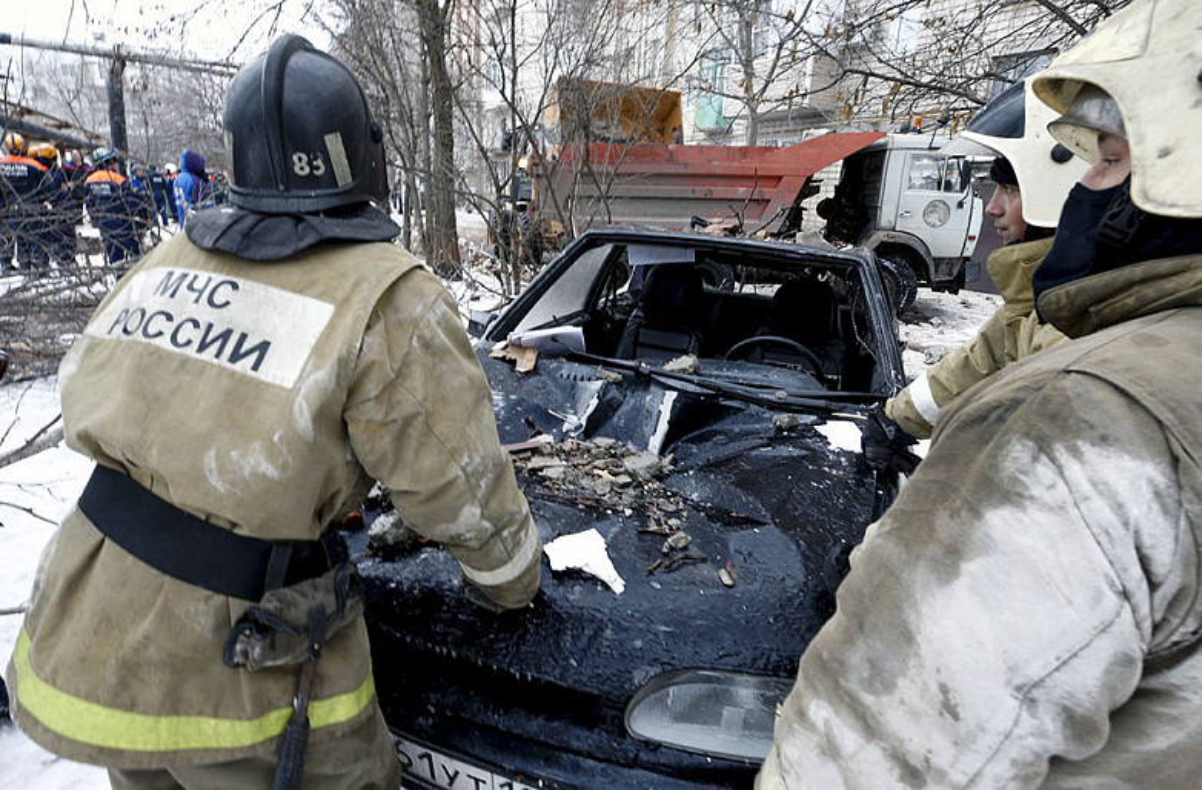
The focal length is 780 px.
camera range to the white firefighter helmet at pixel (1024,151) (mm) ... 1555
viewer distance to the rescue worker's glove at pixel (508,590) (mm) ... 1314
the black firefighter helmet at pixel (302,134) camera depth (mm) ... 1171
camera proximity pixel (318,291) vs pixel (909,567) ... pixel (909,567)
